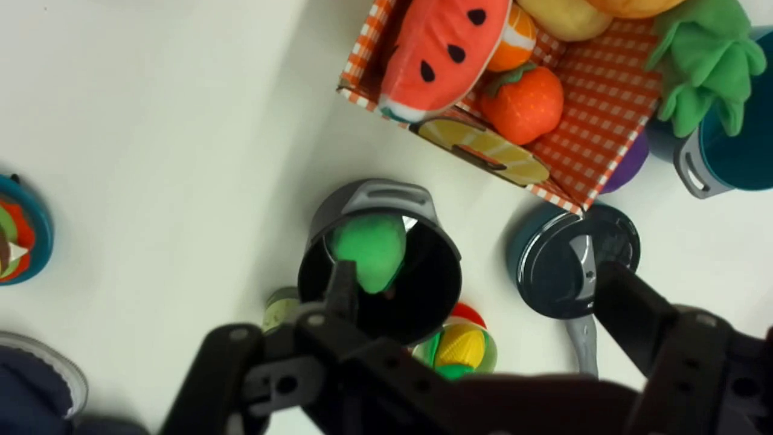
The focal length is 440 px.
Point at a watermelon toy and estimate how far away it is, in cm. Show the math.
Location: (439, 58)
Edge pixels: (396, 40), (484, 70)
Size in pixels = √((484 - 396)² + (70 - 40)²) = 93 px
Physical size ≈ 4.7 cm
Depth = focal length · physical size / size in pixels = 440 · 4.7 / 93 = 22.2 cm
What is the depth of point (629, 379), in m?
0.480
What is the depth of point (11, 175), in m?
0.329
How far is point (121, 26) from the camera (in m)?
0.304
